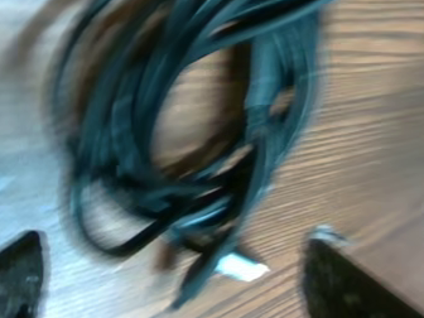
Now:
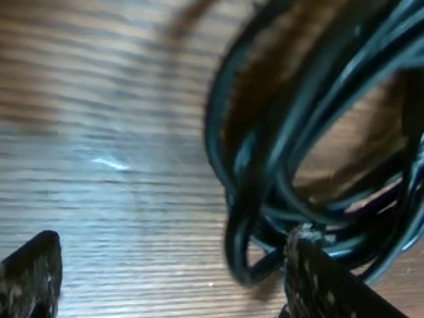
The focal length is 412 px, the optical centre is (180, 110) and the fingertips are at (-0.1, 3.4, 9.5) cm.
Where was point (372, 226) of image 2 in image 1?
[237, 184]
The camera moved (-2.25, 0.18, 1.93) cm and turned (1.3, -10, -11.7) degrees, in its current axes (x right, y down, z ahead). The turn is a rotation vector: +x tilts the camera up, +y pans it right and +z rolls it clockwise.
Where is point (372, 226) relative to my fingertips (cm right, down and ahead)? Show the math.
Match in image 1: (237, 184)
Lens distortion: small
Corrected for the turn = (237, 184) rotated by (-1.3, 10, 11.7) degrees = (295, 215)
Shift in x = 295 - 372 = -77 px
Pixels from centre = 295 - 180 = 115 px
Depth = (focal length * move right - pixels from centre * move ahead) / shift = (412 * (-2.25) - 115 * 1.93) / (-77) = (-927 - 221.95) / (-77) = -1148.95 / (-77) = 14.9 cm
Right of the camera = (x - centre x) * depth / focal length = (372 - 180) * 14.9 / 412 = 6.9 cm
Down from the camera = (y - centre y) * depth / focal length = (226 - 110) * 14.9 / 412 = 4.2 cm
Offset = (right, down, depth) - fingertips = (6.9, 4.2, 14.9) - (-0.1, 3.4, 9.5) = (7.0, 0.8, 5.4) cm
Between the fingers? no
